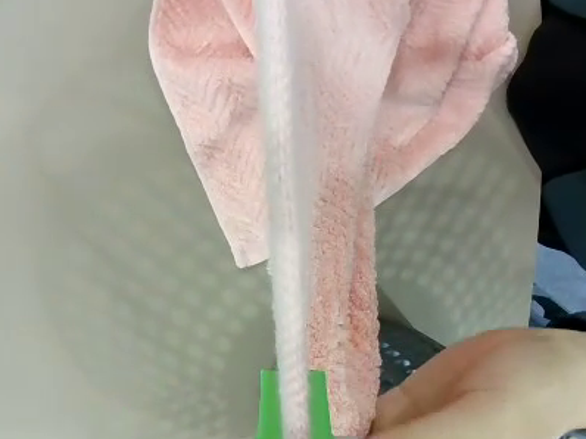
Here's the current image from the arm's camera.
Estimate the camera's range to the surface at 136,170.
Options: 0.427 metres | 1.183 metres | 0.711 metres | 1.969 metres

0.427 metres

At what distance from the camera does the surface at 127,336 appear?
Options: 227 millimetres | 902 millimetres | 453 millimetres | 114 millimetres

453 millimetres

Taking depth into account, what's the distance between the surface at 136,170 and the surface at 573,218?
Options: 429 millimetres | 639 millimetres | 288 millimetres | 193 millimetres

429 millimetres

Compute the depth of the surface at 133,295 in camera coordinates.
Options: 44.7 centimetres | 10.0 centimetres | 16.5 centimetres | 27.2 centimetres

44.7 centimetres

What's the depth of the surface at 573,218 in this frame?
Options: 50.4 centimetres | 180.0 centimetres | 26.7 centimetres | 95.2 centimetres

50.4 centimetres

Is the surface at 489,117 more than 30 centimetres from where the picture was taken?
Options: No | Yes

Yes

